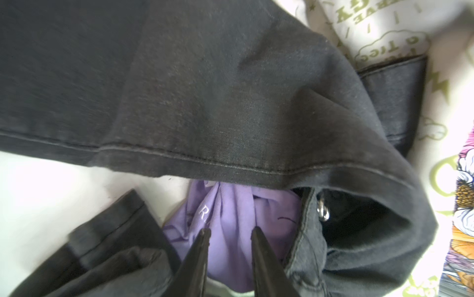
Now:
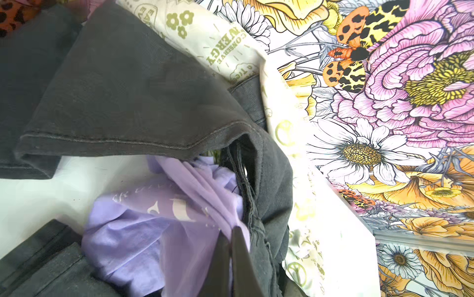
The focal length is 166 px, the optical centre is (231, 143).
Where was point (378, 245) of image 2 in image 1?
hidden
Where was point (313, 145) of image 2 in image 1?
hidden
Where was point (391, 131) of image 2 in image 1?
out of view
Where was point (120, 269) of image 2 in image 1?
out of view
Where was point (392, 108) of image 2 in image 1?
out of view
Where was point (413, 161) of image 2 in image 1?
out of view
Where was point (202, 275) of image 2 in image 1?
moved
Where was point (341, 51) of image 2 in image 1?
out of view
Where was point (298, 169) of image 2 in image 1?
[444, 229]
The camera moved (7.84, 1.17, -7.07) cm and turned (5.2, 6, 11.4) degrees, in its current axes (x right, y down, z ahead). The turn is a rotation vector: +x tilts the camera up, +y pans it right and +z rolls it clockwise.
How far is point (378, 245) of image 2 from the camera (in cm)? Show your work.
Match in image 1: hidden, so can't triangulate
Depth by eye ≈ 78.6 cm
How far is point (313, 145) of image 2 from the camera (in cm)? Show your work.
Match in image 1: hidden, so can't triangulate
Depth by eye ≈ 52.5 cm
